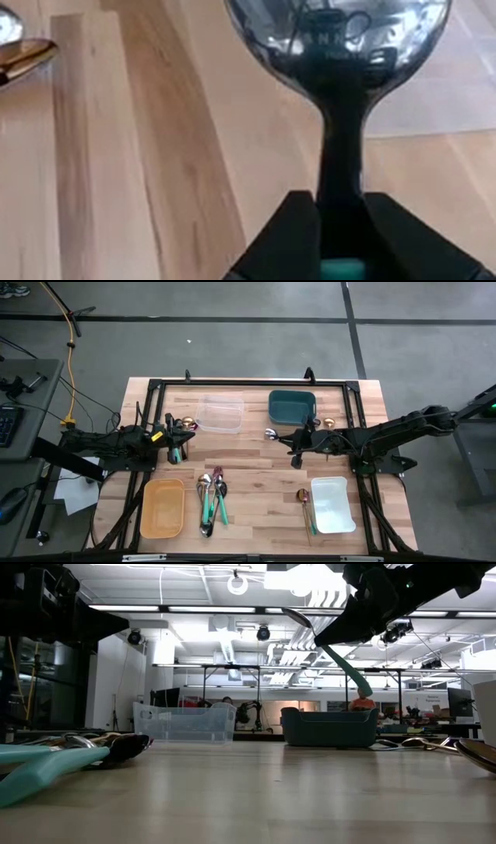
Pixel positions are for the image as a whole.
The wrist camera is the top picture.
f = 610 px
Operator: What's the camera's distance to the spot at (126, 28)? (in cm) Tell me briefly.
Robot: The range from the camera to the spot at (126, 28) is 40.3 cm.
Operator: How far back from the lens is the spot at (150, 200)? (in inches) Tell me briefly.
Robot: The spot at (150, 200) appears at a camera distance of 12.4 in.
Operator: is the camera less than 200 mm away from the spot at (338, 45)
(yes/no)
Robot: yes
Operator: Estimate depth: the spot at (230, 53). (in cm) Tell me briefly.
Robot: Relative to the camera, the spot at (230, 53) sits at a depth of 39.3 cm.
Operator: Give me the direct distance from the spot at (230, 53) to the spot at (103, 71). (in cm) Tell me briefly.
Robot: The spot at (230, 53) and the spot at (103, 71) are 8.0 cm apart.
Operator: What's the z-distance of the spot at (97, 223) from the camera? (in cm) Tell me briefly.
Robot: Seen from the camera, the spot at (97, 223) lies at a depth of 30.5 cm.
